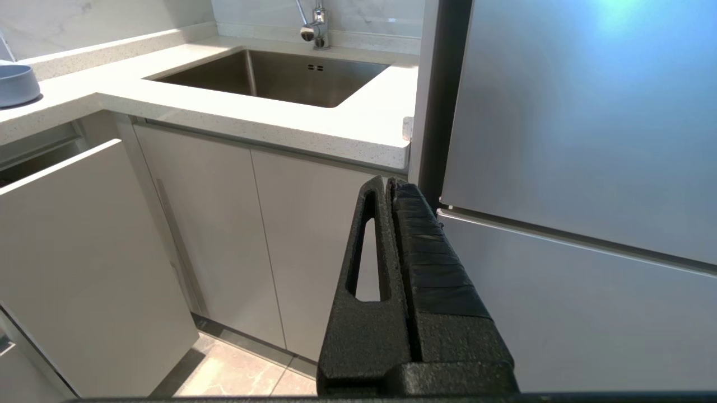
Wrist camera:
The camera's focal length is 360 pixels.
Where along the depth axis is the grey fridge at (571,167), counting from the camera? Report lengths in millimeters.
about 422 millimeters
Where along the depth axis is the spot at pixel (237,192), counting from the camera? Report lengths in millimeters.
about 773 millimeters
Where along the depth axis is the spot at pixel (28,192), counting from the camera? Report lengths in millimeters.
about 601 millimeters
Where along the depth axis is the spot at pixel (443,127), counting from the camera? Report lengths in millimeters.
about 559 millimeters
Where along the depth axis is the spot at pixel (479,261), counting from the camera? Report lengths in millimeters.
about 531 millimeters
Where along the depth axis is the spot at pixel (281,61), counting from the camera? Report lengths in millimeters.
about 1111 millimeters
